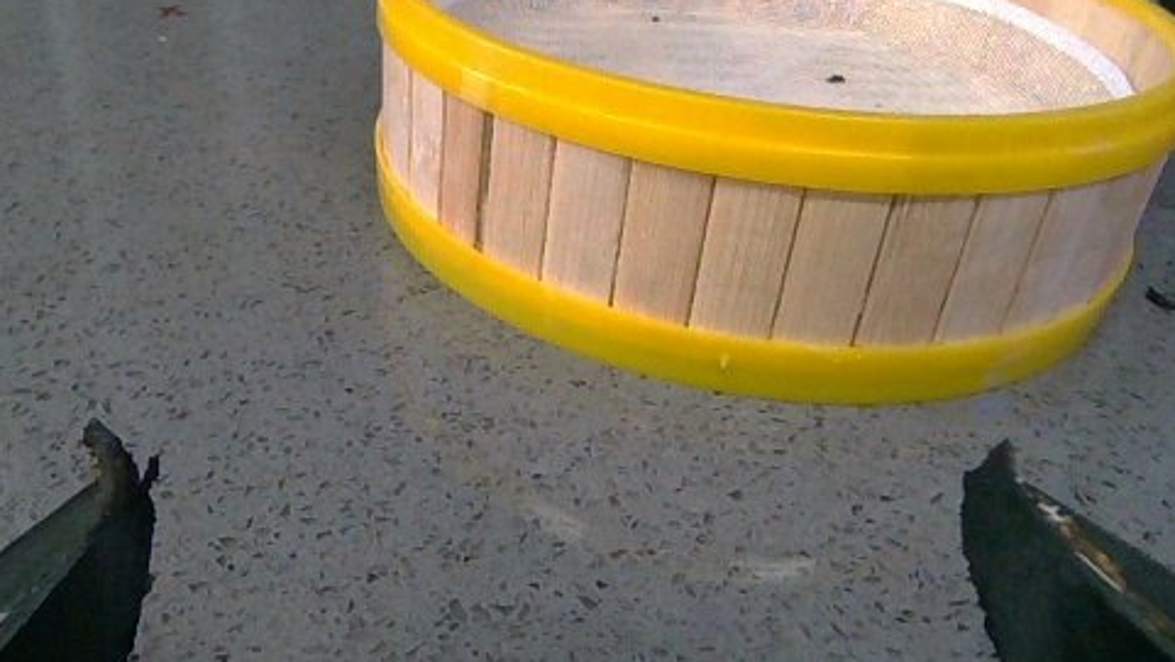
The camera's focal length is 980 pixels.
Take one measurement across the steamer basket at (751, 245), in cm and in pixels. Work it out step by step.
Physical size ~ 18.3 cm
Opposite edges: (385, 92), (1144, 206)
Size in the image = sqrt((1144 - 385)**2 + (206 - 92)**2) = 768 px
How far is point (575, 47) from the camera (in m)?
0.338
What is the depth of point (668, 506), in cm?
19.0
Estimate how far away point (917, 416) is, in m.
0.217
